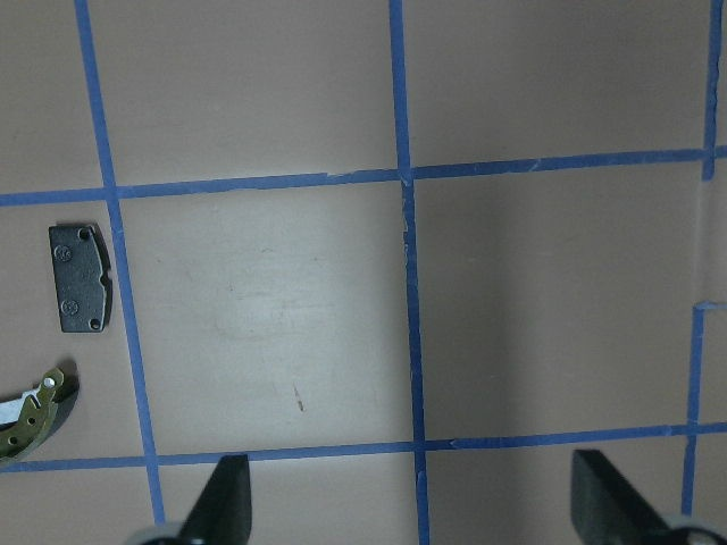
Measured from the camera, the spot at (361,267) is 44.0 centimeters away.
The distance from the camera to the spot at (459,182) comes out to 42.6 centimeters.
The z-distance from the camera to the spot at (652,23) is 40.2 centimeters.
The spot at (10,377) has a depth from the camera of 46.0 centimeters.
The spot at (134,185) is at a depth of 42.9 centimeters.
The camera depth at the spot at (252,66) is 41.1 centimeters.
